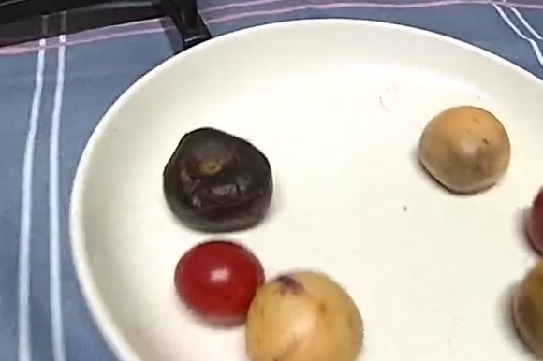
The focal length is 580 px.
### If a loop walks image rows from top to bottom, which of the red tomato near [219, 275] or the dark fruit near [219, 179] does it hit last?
the red tomato

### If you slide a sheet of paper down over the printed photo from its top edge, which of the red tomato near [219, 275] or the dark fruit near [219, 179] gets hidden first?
the dark fruit

